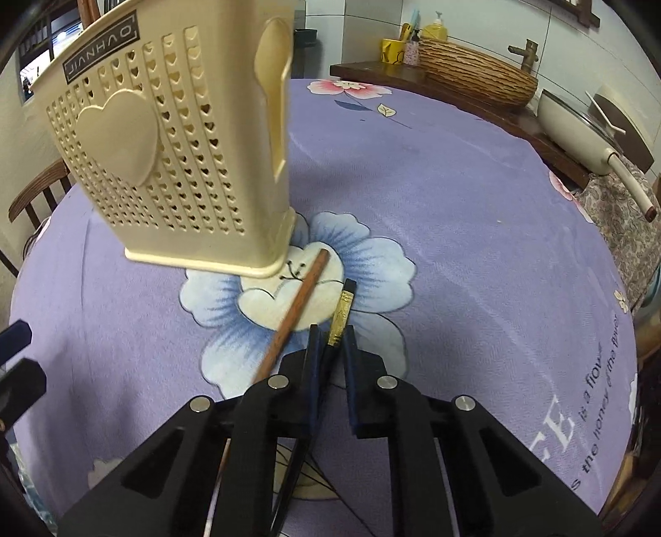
Estimate the camera's range to the spot at (530, 223). (Unit: millimeters) -> 187
The spot at (336, 60) is it farther from camera than the spot at (173, 115)? Answer yes or no. -> Yes.
how far between the spot at (444, 135) and the spot at (363, 362)
(Unit: millimeters) -> 318
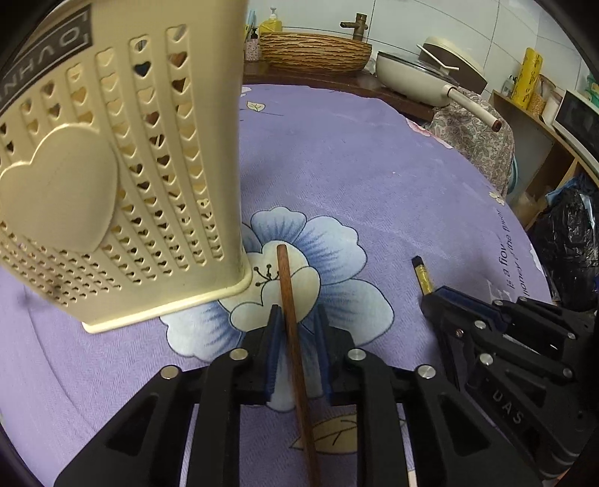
Estimate the camera's range to the spot at (173, 229). (Unit: millimeters) -> 78
The spot at (318, 102) is it farther from camera than the spot at (454, 381)? Answer yes or no. -> Yes.
how far between the spot at (454, 381) and the spot at (446, 81)
(Unit: millimeters) -> 737
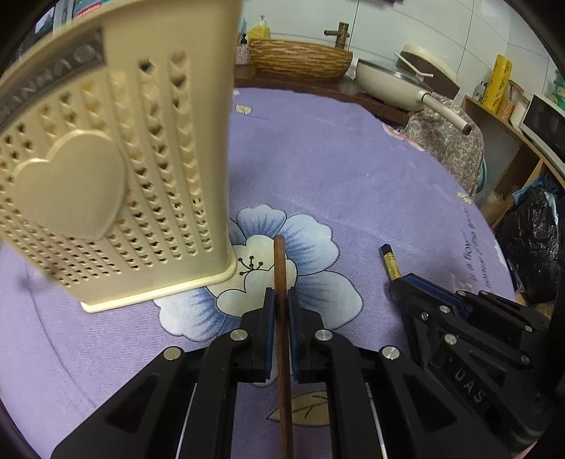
Estimate the camera's range to the spot at (189, 304). (Unit: millimeters) -> 130
The spot at (292, 199) is it farther from camera than the spot at (361, 377)? Answer yes or no. -> Yes.
how far between the spot at (302, 362) and the spot at (361, 377)
(Unit: millimeters) -> 22
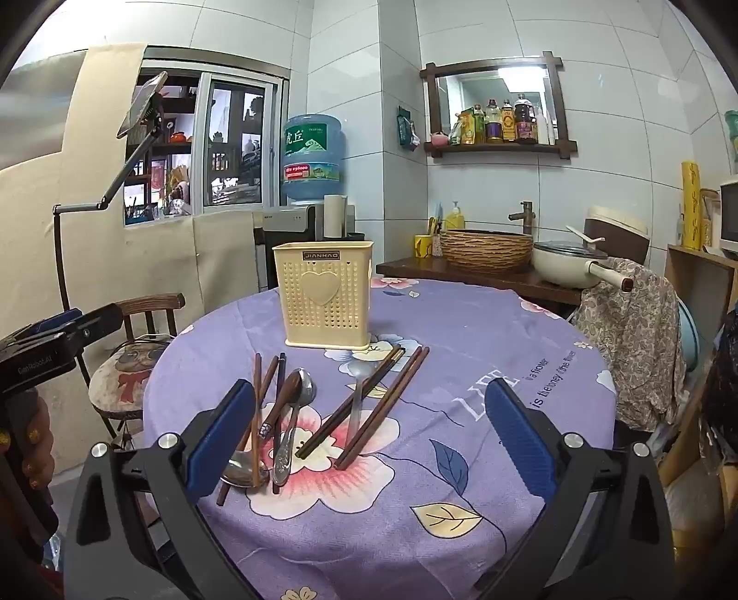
Estimate the camera's range to the spot at (588, 324). (Unit: millimeters) -> 684
The spot at (143, 230) is it farther from camera than the spot at (344, 509)? Answer yes or no. -> Yes.
how far between the spot at (350, 84) and the spot at (344, 509)
(Unit: millimeters) -> 1504
